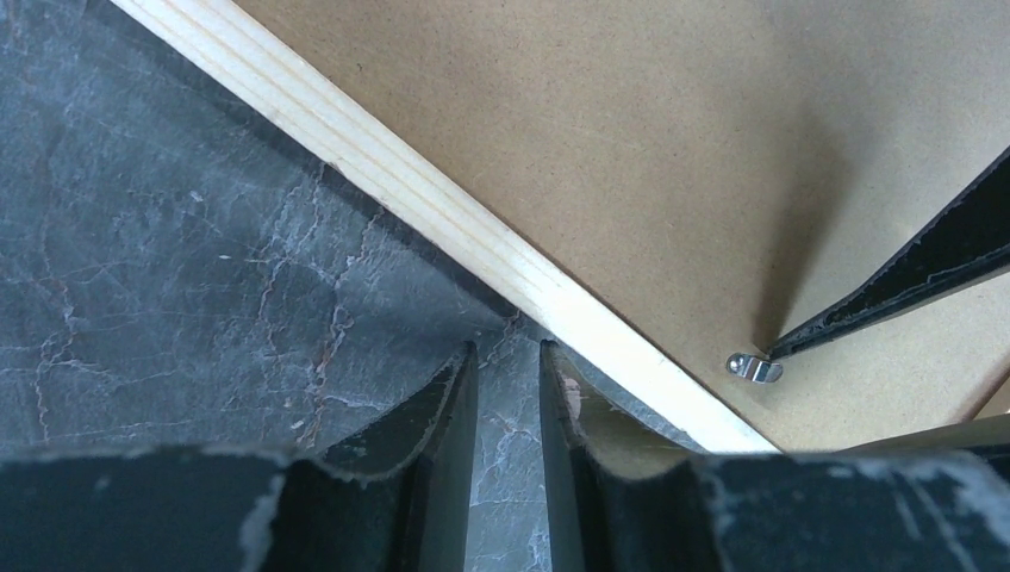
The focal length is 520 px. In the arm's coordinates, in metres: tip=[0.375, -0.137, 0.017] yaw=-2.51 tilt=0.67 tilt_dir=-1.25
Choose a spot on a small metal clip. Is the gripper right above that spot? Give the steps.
Small metal clip: at (752, 368)
Going straight down, the gripper lands at: (500, 343)
Error right in the image: about 0.082 m
Error up in the image: about -0.014 m
Image right, in the arm's axes = (cos(yaw), sin(yaw)) = (cos(-2.51), sin(-2.51)) = (-0.807, -0.590)
Image up, in the arm's axes = (-sin(yaw), cos(yaw)) = (0.590, -0.807)
Move = error right * image right + error up * image up = 0.082 * (-0.807, -0.590) + (-0.014) * (0.590, -0.807) = (-0.074, -0.037) m
Target = tip + move = (0.375, -0.137) + (-0.074, -0.037) = (0.301, -0.174) m
Distance to move = sqrt((-0.074)^2 + (-0.037)^2) = 0.083 m
Lined up (within 0.02 m)? 0.083 >= 0.02, so no
